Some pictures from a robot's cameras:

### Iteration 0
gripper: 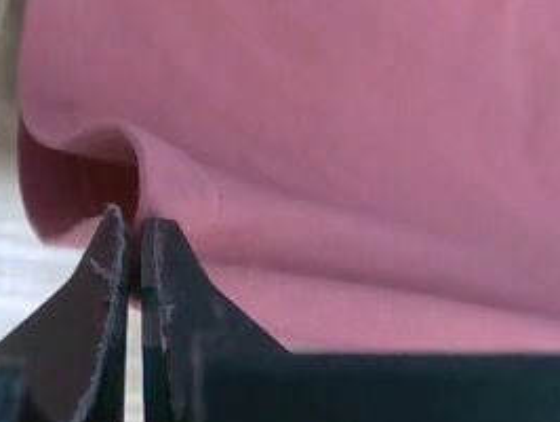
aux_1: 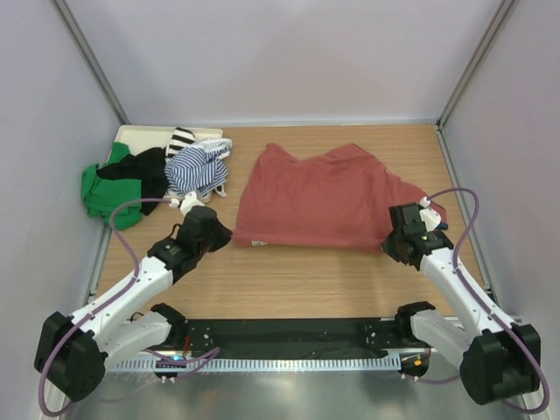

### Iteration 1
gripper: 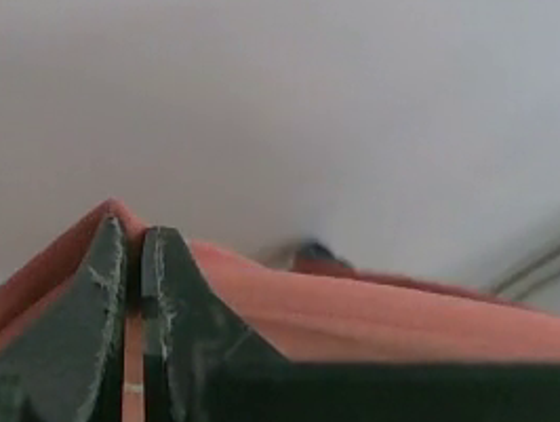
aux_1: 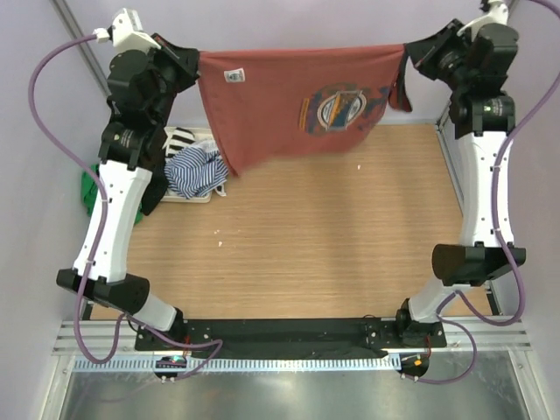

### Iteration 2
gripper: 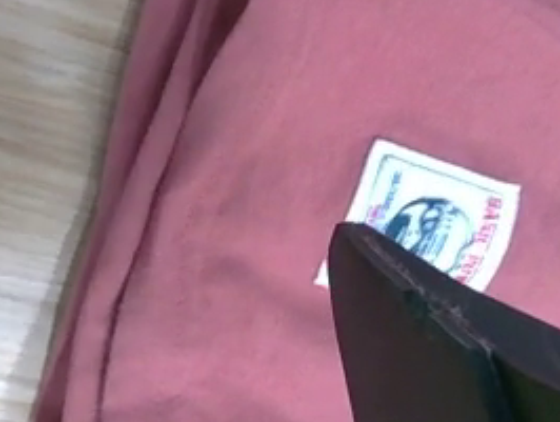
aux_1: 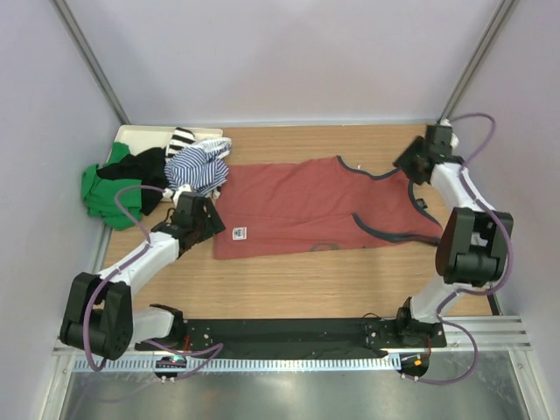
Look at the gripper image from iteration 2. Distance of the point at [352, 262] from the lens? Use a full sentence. Relative to the camera, the point at [352, 262] sits at a depth of 136 millimetres.
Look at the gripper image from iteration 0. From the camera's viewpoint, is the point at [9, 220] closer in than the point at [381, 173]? yes
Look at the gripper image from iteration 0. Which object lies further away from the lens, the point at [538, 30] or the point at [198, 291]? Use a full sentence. Of the point at [538, 30] and the point at [198, 291], the more distant from the viewpoint is the point at [538, 30].
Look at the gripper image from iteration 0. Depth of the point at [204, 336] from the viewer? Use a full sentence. Along the camera's viewing axis, the point at [204, 336] is 92 millimetres out.
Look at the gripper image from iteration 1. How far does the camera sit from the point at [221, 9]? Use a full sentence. The point at [221, 9] sits 552 millimetres from the camera.
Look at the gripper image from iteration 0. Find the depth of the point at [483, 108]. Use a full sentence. The distance between the lens and the point at [483, 108] is 343 millimetres.
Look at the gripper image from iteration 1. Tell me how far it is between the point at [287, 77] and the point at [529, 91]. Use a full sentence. A straight line from the point at [287, 77] to the point at [529, 91] would be 223 millimetres long.
